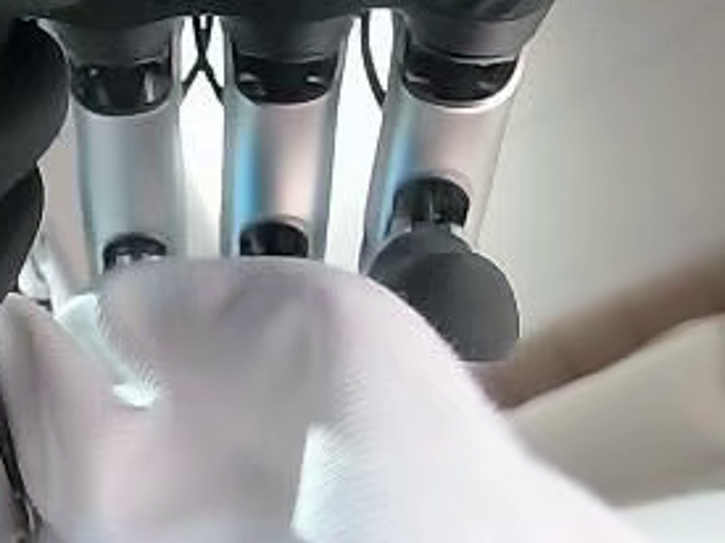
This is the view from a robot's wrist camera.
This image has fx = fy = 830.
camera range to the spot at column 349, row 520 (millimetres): 93
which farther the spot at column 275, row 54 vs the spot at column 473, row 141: spot at column 473, row 141
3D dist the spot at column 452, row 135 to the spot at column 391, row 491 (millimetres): 72
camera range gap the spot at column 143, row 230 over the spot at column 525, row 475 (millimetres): 34
